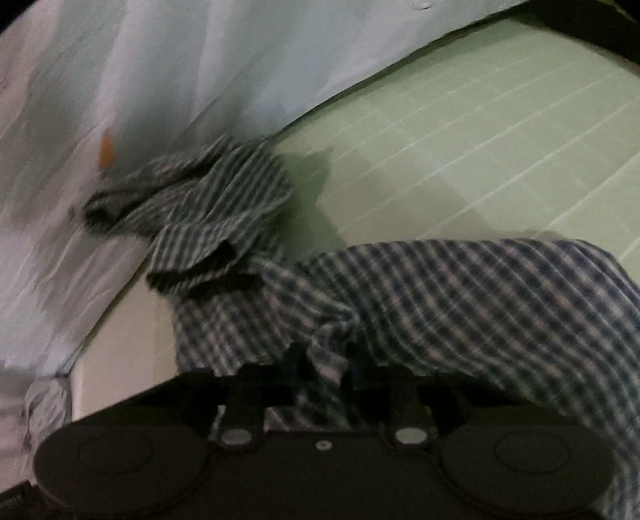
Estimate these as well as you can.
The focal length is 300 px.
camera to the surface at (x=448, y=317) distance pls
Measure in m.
0.151 m
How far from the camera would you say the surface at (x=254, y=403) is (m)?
0.070 m
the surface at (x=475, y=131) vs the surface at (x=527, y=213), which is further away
the surface at (x=475, y=131)
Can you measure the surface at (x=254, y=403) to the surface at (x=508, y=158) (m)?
0.223 m
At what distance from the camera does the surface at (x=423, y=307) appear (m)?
0.162 m
